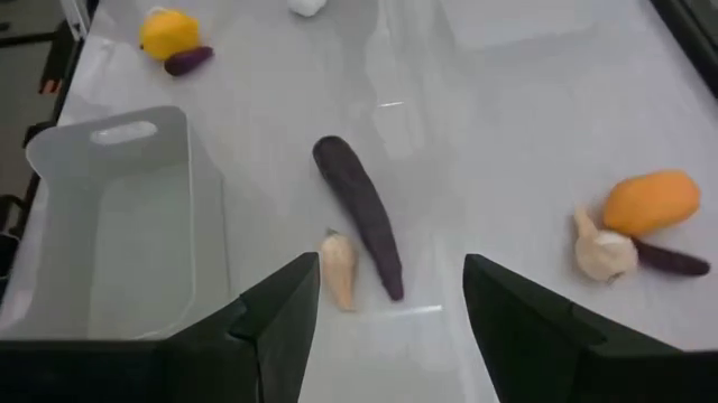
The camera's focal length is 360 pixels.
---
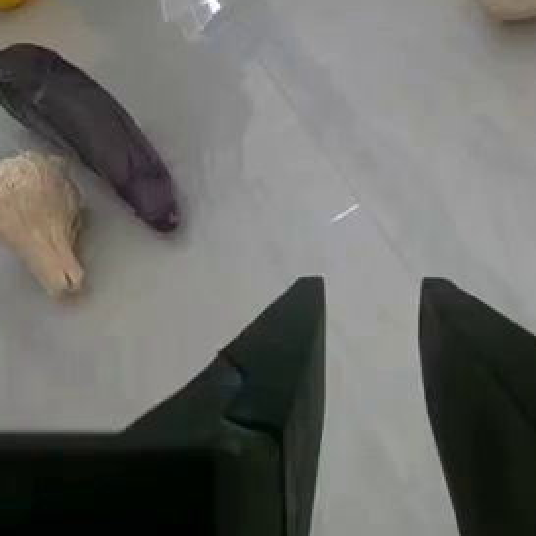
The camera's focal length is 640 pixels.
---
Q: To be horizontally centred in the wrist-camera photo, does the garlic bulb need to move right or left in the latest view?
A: right
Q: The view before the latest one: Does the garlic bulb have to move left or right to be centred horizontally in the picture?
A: left
